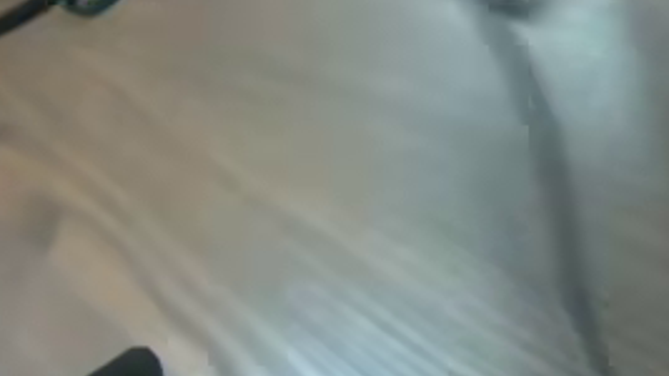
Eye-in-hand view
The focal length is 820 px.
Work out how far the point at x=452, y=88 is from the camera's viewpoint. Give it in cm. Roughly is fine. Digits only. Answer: 37
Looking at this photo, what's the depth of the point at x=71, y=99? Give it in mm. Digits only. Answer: 600
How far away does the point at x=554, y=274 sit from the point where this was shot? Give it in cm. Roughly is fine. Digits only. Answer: 33
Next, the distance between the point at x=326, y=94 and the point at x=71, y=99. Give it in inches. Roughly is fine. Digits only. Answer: 10
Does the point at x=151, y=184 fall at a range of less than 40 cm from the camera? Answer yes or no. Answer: no
